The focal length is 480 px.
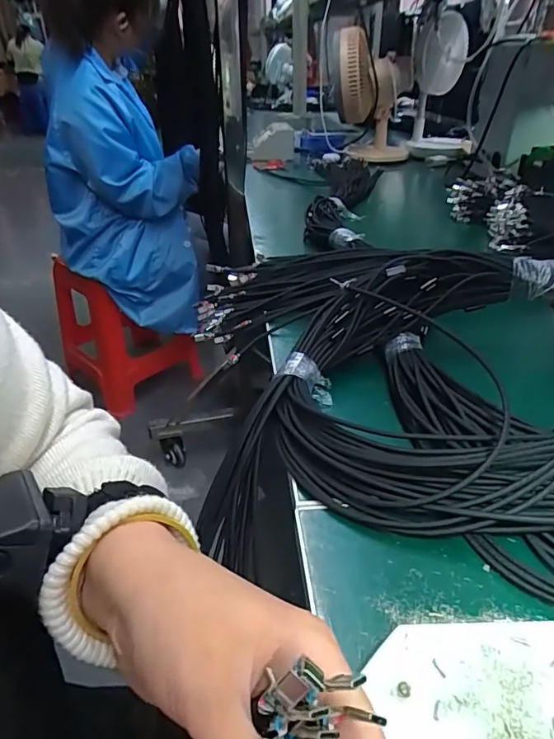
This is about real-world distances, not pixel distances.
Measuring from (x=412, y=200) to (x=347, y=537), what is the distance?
48.05 inches

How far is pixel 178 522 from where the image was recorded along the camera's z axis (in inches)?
8.92

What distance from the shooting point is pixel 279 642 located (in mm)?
163

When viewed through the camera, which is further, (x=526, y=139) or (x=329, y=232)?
(x=526, y=139)

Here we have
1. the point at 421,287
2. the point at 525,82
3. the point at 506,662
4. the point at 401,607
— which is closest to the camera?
the point at 506,662

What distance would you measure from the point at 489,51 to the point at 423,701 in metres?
1.254

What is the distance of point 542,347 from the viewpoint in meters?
0.540

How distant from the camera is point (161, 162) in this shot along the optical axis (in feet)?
4.427

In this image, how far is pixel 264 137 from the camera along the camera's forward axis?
64.01 inches

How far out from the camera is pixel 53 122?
1.210m

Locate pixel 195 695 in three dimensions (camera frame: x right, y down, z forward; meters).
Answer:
(-0.025, 0.098, 0.146)

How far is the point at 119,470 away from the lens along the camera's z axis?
259 mm

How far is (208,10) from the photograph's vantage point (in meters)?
1.136

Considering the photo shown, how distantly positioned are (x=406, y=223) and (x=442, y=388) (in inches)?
41.84

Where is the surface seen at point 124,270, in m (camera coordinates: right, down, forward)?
(-0.457, -0.294, 1.448)

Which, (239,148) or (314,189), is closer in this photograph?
(314,189)

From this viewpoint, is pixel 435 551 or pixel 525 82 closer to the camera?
pixel 435 551

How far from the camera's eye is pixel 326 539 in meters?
0.308

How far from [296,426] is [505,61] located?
1.057 meters

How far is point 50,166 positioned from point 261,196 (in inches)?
22.99

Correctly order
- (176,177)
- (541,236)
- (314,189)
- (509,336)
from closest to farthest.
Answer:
(509,336) → (541,236) → (314,189) → (176,177)

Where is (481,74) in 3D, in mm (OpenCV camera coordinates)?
(486, -699, 1149)

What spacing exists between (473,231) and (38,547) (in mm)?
910
